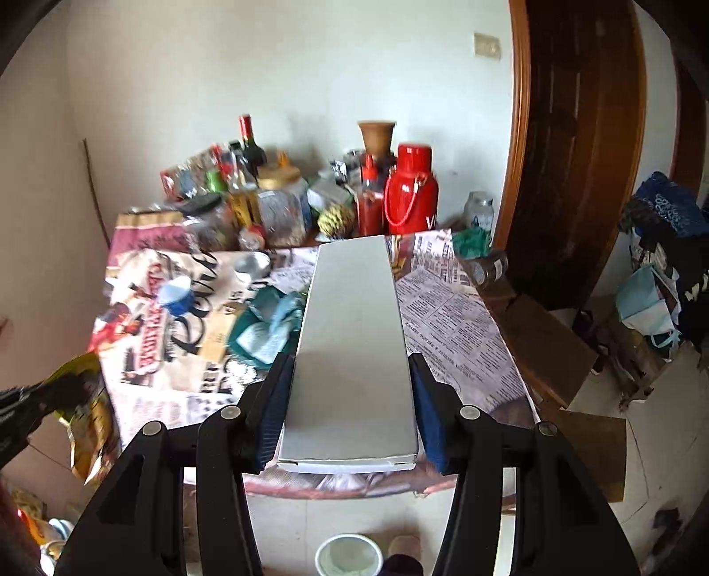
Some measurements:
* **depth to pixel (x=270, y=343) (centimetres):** 31.2
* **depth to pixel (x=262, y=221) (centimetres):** 55.2
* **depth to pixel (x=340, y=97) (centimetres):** 61.5
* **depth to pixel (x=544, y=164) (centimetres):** 120.9
